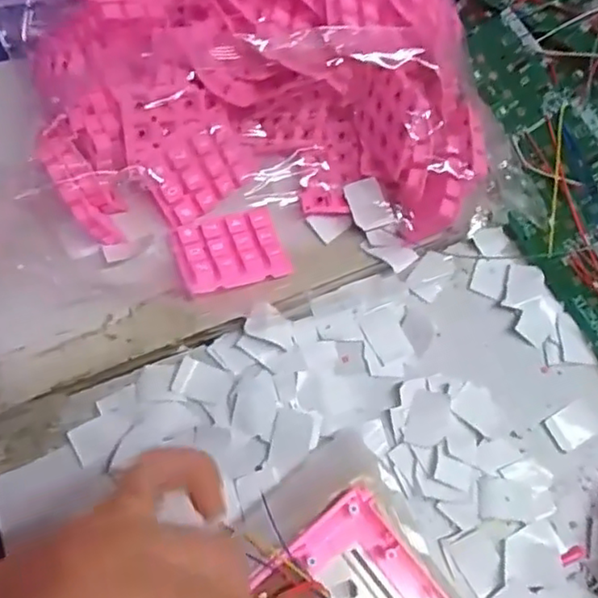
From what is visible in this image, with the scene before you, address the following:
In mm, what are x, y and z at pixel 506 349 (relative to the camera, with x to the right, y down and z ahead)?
(120, 29, 370)

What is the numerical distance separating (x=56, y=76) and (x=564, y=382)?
0.325m

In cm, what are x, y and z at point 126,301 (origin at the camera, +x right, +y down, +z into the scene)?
(-9.6, 0.1, 36.1)

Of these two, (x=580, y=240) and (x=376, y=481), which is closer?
(x=376, y=481)

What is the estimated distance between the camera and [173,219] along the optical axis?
36.6 cm

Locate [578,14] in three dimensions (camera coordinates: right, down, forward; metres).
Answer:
(0.168, -0.172, 0.371)

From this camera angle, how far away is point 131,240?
377mm

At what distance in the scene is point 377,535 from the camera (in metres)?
0.307

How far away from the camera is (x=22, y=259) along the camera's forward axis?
367mm

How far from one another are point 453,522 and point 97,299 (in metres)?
0.224

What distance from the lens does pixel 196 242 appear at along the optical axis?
0.361 meters

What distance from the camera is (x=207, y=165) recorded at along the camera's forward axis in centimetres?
36.4

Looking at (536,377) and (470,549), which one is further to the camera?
(536,377)

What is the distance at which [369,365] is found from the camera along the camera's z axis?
36.5 centimetres

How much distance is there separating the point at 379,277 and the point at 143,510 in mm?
200

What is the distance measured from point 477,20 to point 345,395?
256 millimetres

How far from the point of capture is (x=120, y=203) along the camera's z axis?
37.8 cm

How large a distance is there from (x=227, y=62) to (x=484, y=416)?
0.796ft

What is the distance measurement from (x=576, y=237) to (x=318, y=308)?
15.6 centimetres

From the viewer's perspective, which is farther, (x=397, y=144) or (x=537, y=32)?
(x=537, y=32)

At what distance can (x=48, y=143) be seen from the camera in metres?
0.344
